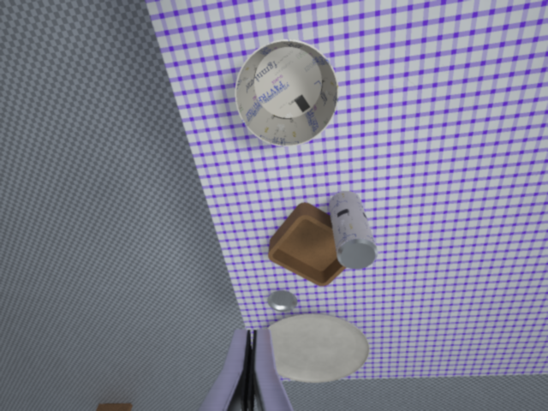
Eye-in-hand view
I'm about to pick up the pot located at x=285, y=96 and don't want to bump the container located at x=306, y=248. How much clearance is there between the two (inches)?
5
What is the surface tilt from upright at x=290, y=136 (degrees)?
8
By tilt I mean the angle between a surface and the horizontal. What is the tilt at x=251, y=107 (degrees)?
79
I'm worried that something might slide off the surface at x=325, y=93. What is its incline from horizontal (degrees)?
77
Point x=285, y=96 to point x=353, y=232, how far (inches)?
8
